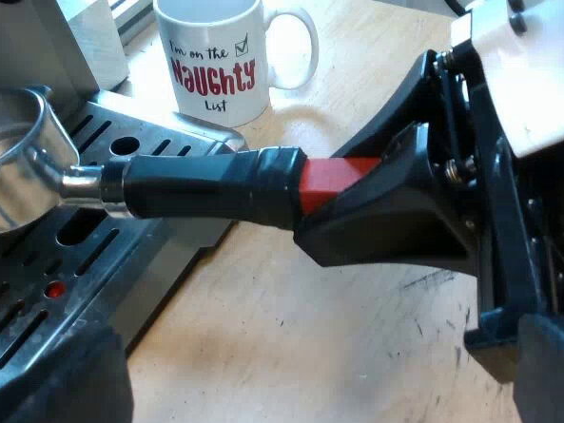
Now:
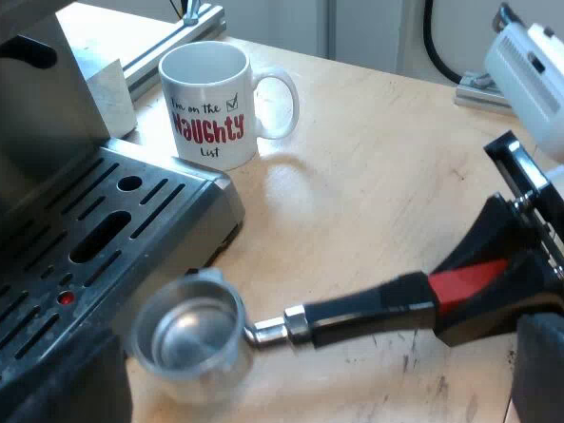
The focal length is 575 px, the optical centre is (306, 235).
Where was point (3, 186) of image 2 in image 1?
out of view
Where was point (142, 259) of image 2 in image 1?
[144, 239]
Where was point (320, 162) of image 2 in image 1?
[342, 115]
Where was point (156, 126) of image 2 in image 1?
[151, 76]
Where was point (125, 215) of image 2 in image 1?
hidden
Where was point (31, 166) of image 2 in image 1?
hidden
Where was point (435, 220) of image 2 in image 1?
hidden
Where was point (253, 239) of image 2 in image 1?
hidden
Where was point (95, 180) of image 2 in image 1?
[84, 141]
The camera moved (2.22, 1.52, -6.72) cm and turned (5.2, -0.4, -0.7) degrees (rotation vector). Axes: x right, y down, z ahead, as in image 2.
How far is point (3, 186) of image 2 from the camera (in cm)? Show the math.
Match in image 1: out of view, so can't triangulate
Depth by eye: about 42.2 cm
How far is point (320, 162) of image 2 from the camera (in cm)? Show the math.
Match in image 1: (342, 115)
Lens distortion: small
With the camera's turn undone = (342, 115) rotated by (-5.2, 0.4, 0.7) degrees = (347, 169)
Disparity in x = 347 - 320 = 27 px
Pixels from centre = 347 - 306 = 41 px
Depth = (focal length * move right - pixels from centre * move ahead) / disparity = (575 * 2.22 - 41 * (-6.72)) / 27 = (1276.5 - (-275.52)) / 27 = 1552.02 / 27 = 57.5 cm
